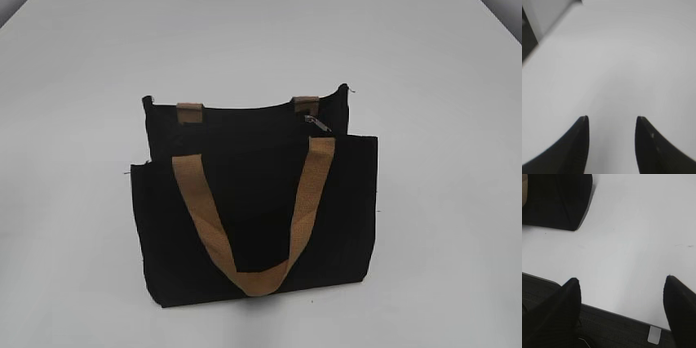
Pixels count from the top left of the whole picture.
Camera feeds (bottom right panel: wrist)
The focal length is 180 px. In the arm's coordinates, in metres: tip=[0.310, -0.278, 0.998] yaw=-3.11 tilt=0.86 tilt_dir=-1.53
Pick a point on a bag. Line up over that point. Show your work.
Bag: at (552, 199)
Where the gripper would land: (623, 332)
Gap right in the picture ~ -0.128 m
Gap up in the picture ~ 0.203 m
Picture right, in the arm's axes = (cos(yaw), sin(yaw)) = (cos(-3.11), sin(-3.11)) = (-1.000, -0.032)
Picture up, in the arm's axes = (-sin(yaw), cos(yaw)) = (0.032, -1.000)
Move = gap right * picture right + gap up * picture up = -0.128 * (-1.000, -0.032) + 0.203 * (0.032, -1.000) = (0.134, -0.199) m
Target = tip + move = (0.310, -0.278) + (0.134, -0.199) = (0.444, -0.477) m
Length of the move = sqrt(0.134**2 + (-0.199)**2) = 0.240 m
Lined up before the move (within 0.02 m)? 0.240 >= 0.02, so no
